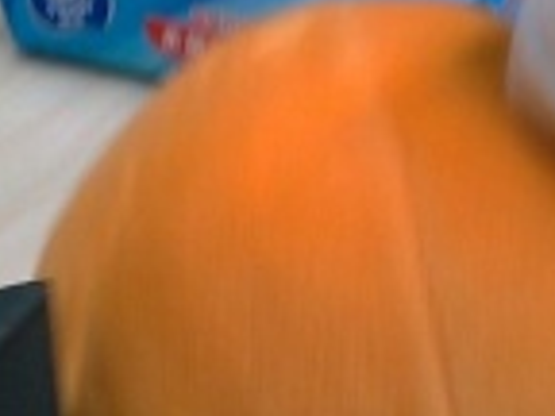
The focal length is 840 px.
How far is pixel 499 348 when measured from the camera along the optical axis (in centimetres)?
7.5

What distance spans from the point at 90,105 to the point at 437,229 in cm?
26.8

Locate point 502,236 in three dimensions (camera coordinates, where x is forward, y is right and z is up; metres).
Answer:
(0.079, 0.021, -0.003)

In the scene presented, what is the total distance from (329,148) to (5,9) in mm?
292

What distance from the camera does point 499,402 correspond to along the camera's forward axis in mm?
74

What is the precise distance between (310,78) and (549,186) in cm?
2.7

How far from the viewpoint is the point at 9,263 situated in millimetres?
256

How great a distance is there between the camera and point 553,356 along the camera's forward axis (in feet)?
0.248

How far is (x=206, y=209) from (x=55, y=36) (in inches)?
10.81

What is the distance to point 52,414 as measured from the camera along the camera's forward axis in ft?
0.275

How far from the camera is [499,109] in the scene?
86 millimetres

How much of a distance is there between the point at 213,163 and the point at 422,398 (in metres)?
0.032

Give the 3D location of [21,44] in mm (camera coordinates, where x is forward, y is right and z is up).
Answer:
(351, -104, 66)

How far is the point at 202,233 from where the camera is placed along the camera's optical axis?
0.084 meters

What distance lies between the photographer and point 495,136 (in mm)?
84

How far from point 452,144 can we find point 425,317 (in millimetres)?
18

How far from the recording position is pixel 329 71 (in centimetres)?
9.0

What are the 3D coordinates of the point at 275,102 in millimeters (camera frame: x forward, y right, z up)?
(89, 0, 11)
